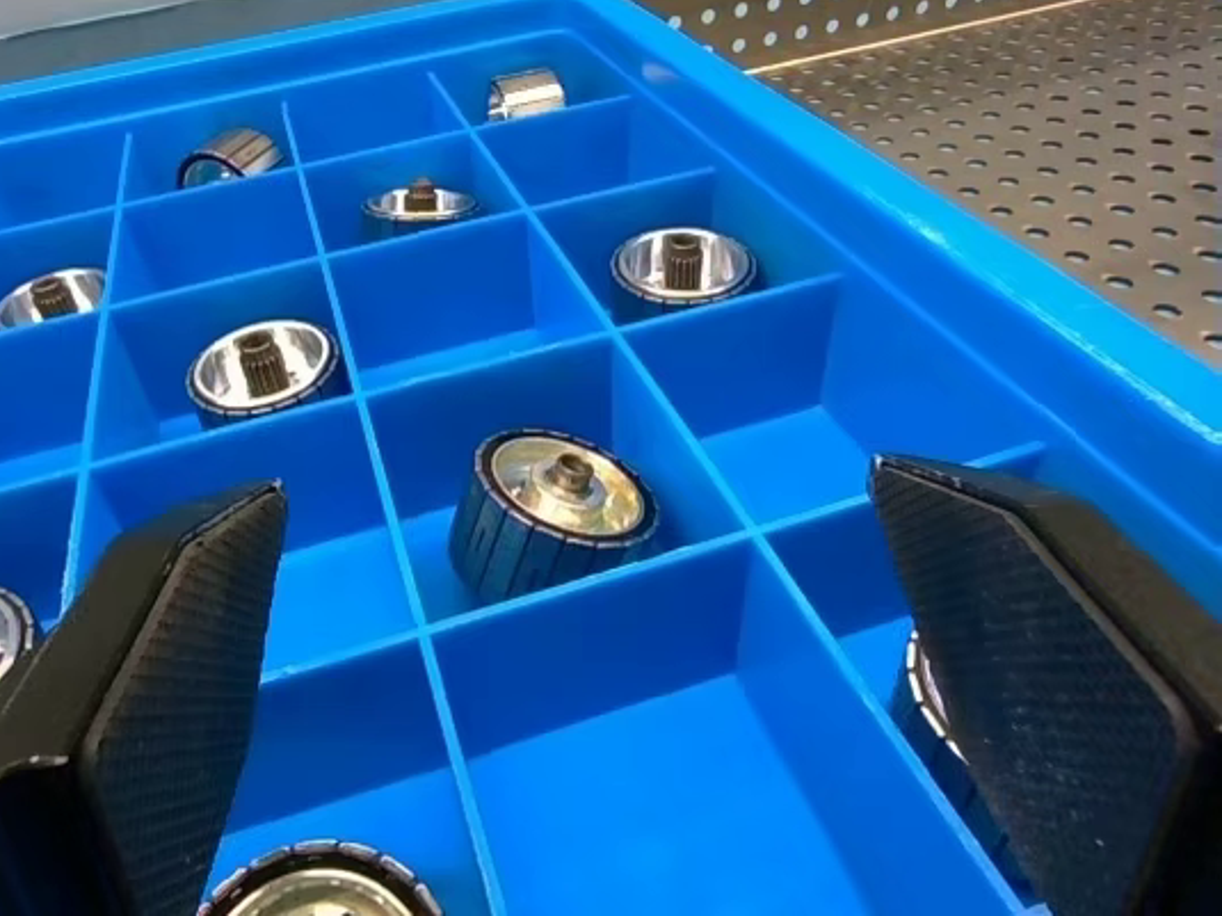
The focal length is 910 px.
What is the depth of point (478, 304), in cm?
22.8
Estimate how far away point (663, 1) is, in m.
0.37
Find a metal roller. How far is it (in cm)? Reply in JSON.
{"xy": [549, 515], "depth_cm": 15.4}
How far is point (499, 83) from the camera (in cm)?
29.2
